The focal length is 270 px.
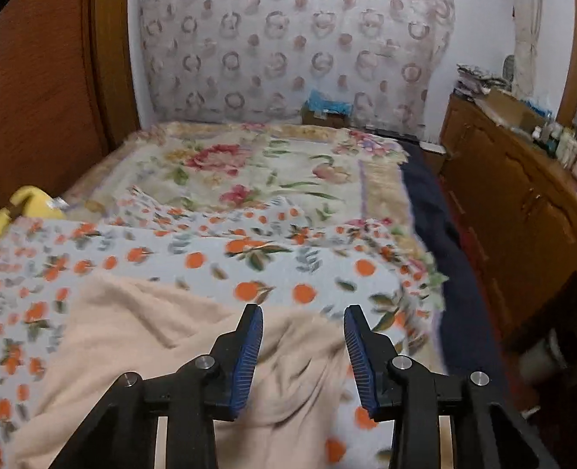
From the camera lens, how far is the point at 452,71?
4.262ft

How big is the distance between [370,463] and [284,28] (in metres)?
1.93

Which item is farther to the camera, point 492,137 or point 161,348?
point 492,137

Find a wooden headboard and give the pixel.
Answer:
[38,93]

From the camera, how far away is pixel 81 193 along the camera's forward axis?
72.8cm

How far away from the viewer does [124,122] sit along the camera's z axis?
5.297 ft

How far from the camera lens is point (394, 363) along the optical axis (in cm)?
7.1

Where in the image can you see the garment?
[176,360]

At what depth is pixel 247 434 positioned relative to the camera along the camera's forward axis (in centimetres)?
10.9

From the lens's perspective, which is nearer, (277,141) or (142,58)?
(277,141)

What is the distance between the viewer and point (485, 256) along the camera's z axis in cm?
104.9

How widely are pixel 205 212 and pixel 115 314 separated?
0.54 metres

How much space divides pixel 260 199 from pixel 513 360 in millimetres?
1133

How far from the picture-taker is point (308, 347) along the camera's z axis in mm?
153

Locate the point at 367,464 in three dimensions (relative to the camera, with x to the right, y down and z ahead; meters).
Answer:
(0.040, 0.125, 0.100)

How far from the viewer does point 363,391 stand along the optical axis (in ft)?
0.24

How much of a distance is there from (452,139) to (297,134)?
3.727 ft

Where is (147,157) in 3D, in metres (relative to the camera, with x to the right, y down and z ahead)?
(-0.590, -0.321, 0.976)

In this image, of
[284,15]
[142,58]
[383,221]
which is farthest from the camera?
[142,58]
